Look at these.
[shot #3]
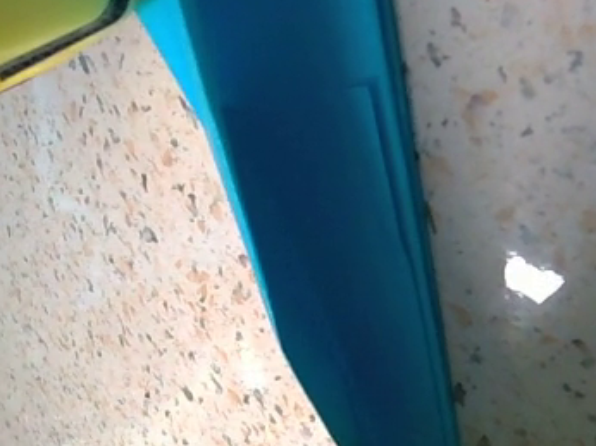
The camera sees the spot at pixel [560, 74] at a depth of 2.5 in.
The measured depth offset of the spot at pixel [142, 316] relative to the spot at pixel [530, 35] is 3.7 in.
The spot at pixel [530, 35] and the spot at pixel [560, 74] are 0.2 in apart.
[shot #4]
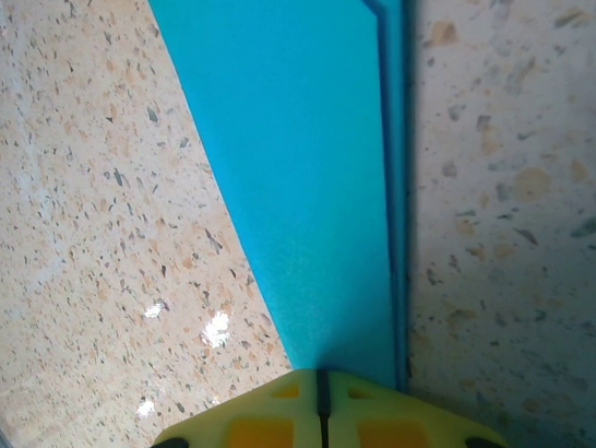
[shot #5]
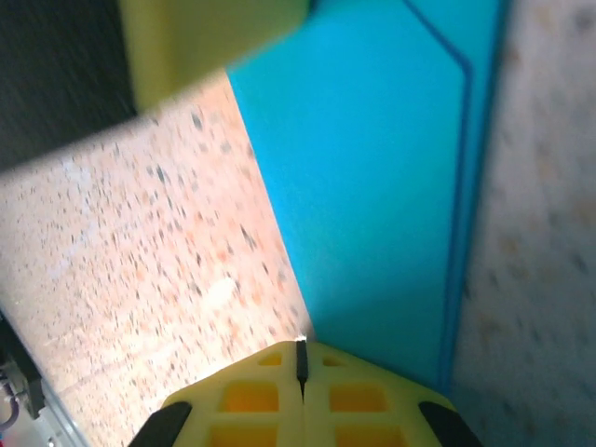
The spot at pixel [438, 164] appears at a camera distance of 2.4 in.
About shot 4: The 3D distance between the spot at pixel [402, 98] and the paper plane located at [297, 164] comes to 0.9 in.
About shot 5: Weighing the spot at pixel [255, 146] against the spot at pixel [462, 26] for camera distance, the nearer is the spot at pixel [462, 26].
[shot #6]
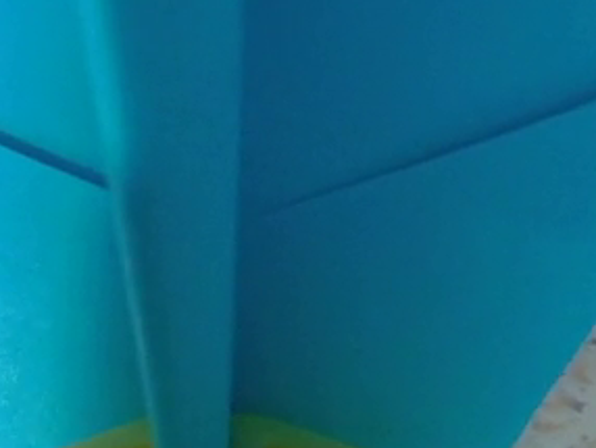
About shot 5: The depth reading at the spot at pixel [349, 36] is 2.5 in.
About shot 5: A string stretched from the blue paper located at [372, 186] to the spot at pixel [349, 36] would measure 1.1 in.
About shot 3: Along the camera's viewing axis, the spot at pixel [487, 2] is 2.7 in out.
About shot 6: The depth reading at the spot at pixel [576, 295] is 3.6 in.
